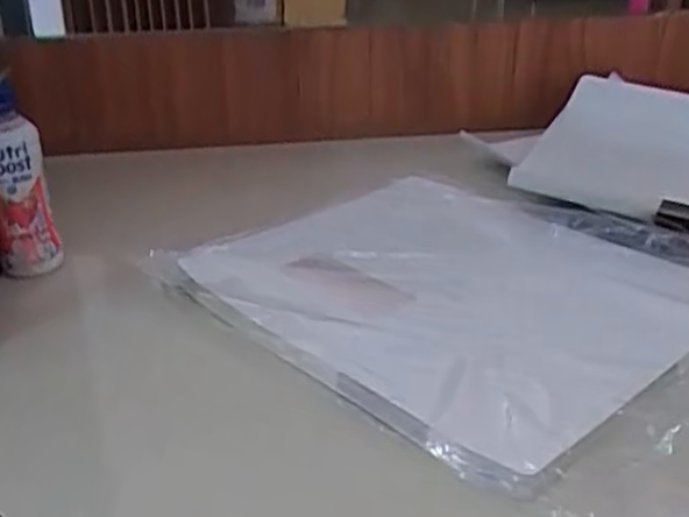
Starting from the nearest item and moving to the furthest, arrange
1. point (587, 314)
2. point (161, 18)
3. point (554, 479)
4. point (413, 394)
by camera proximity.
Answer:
point (554, 479) < point (413, 394) < point (587, 314) < point (161, 18)

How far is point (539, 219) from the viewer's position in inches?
31.48

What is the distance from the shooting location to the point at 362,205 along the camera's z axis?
0.817 meters

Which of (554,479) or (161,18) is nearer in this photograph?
(554,479)

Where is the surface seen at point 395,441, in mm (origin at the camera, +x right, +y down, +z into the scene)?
(33, 121, 537)

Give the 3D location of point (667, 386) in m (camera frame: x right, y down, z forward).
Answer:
(0.216, 0.085, 0.552)

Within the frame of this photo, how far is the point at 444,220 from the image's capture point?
0.813 m

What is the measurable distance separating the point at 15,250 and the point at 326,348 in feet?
1.132

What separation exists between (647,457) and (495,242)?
1.002 ft

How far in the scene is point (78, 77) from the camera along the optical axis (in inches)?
44.15

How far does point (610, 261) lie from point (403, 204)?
20.6 cm

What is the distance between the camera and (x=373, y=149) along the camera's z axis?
1.038 metres

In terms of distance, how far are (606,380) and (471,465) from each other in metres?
0.133

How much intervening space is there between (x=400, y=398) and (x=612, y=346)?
6.64 inches

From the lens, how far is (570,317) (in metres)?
0.641

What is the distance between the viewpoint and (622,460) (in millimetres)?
495

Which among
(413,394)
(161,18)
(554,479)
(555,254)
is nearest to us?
(554,479)

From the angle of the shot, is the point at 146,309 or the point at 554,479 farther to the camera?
the point at 146,309

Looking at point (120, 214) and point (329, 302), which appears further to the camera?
point (120, 214)

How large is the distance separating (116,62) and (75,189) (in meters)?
0.197

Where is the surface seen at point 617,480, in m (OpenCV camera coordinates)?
(0.160, 0.130, 0.481)

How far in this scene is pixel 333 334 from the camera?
0.626 meters

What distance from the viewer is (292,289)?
2.284 feet
